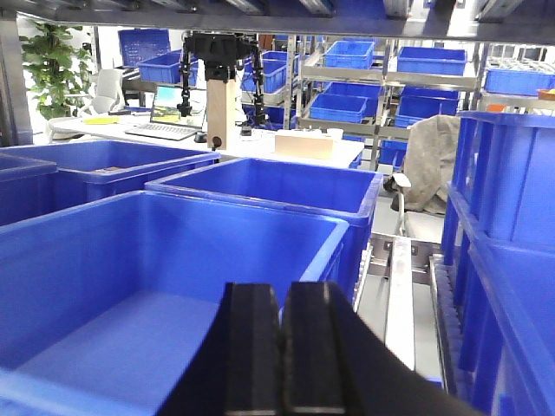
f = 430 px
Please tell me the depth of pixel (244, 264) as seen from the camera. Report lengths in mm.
Estimated at 593 mm.
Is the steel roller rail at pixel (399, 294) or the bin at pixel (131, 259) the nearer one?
That would be the bin.
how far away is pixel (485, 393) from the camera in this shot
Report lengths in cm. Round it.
It's 39 cm away.
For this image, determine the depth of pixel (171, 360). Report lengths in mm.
478 mm, roughly.
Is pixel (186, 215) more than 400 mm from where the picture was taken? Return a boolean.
true
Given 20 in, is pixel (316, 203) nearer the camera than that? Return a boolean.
false
